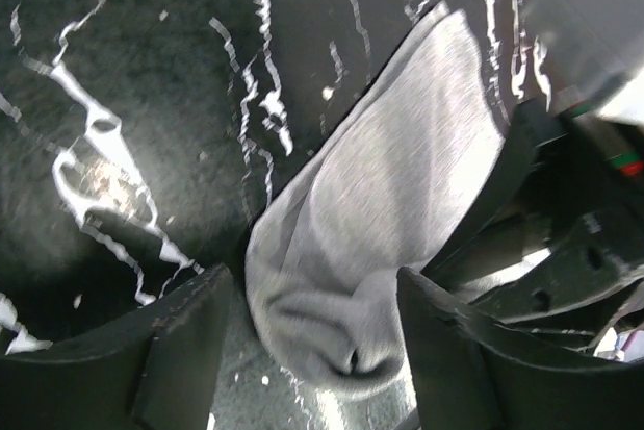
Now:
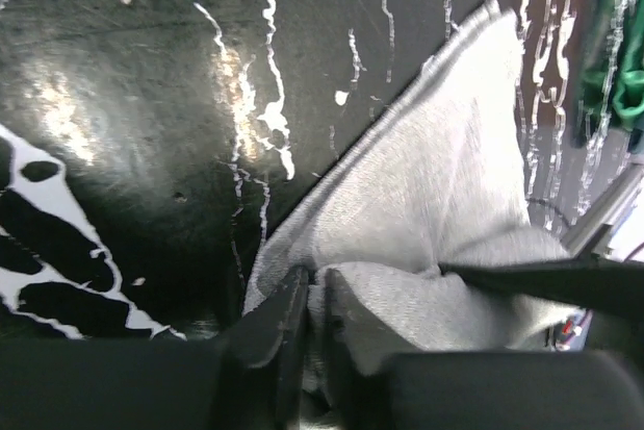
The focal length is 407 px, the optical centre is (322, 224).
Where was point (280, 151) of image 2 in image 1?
[278, 131]
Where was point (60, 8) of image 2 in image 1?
[122, 20]
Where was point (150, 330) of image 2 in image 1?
[178, 263]
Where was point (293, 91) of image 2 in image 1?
[288, 84]
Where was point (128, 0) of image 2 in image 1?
[165, 16]
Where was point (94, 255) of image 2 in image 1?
[138, 193]
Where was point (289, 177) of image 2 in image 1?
[287, 153]
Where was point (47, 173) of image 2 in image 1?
[109, 128]
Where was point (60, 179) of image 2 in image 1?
[118, 133]
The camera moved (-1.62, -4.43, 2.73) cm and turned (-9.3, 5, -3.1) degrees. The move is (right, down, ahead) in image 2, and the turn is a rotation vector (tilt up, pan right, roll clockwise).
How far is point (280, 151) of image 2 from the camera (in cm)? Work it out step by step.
Match in image 1: (278, 131)
Lens distortion: small
Corrected for the turn = (278, 131) rotated by (9.3, -5, 3.1) degrees = (246, 53)
Parallax in y = 53 - 151 = -98 px
Pixels from centre = 53 - 224 = -171 px
Depth = (focal length * move down - pixels from centre * move ahead) / parallax = (407 * (-4.43) - (-171) * 2.73) / (-98) = (-1803.01 - (-466.83)) / (-98) = -1336.18 / (-98) = 13.6 cm
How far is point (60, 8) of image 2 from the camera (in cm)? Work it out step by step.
Match in image 1: (122, 20)
Lens distortion: small
Corrected for the turn = (122, 20) rotated by (9.3, -5, 3.1) degrees = (66, -99)
Parallax in y = -99 - 8 = -107 px
Pixels from centre = -99 - 224 = -323 px
Depth = (focal length * move down - pixels from centre * move ahead) / parallax = (407 * (-4.43) - (-323) * 2.73) / (-107) = (-1803.01 - (-881.79)) / (-107) = -921.22 / (-107) = 8.6 cm
